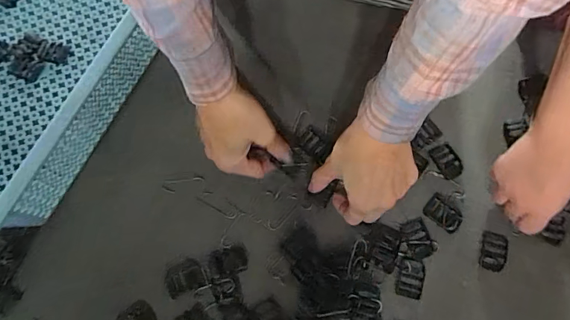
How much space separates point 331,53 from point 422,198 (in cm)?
20.3

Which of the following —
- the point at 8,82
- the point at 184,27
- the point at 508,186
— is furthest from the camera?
the point at 8,82

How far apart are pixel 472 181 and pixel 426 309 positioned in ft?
0.483

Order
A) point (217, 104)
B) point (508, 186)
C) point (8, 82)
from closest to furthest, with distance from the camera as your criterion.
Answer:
point (217, 104) < point (508, 186) < point (8, 82)

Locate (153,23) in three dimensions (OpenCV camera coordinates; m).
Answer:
(-0.100, -0.103, 0.325)

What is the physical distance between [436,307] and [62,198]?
41.1 centimetres

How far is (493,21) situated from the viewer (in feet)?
0.869

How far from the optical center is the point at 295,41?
0.526 meters

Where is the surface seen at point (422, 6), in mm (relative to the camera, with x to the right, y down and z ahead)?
(91, -102, 284)

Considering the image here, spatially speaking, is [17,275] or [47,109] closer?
[17,275]

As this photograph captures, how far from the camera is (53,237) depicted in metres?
0.469

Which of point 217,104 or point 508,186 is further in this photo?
point 508,186

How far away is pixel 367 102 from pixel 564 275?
285mm

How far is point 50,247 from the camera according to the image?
0.467 meters

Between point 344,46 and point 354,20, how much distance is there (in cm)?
3.7

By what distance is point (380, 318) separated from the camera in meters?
0.425

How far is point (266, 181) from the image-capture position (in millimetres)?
472

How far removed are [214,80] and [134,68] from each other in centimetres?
18.4

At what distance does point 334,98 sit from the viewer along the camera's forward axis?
504 mm

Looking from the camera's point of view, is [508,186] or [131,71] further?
[131,71]

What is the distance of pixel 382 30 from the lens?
52.8cm

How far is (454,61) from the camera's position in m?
0.296

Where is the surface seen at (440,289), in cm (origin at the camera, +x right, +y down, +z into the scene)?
(15.8, 13.1, 43.5)
